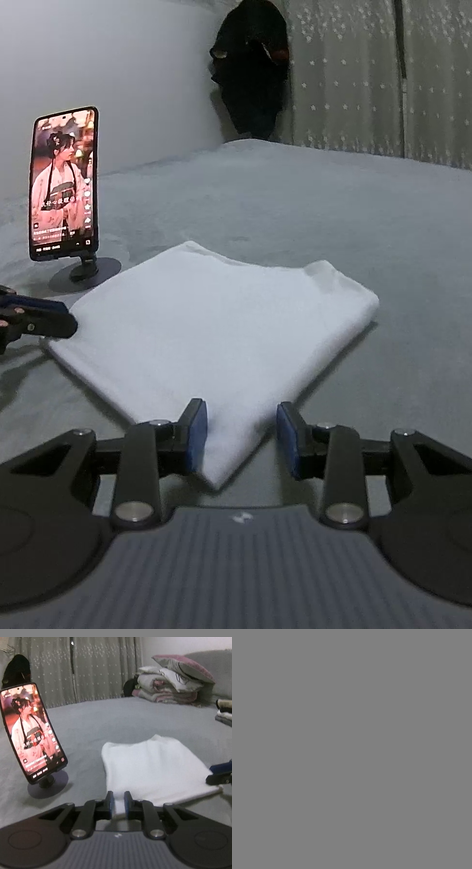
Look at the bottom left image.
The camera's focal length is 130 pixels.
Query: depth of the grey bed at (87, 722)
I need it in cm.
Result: 54.8
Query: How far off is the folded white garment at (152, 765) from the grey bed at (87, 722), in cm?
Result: 39.7
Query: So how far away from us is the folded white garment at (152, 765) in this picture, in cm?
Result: 23.0
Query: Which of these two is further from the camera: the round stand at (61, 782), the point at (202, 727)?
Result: point at (202, 727)
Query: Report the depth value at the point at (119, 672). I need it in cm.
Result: 220.0
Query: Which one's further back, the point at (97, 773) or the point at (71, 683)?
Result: point at (71, 683)
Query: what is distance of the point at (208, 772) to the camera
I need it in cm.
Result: 20.4
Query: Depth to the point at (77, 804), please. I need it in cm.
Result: 17.3
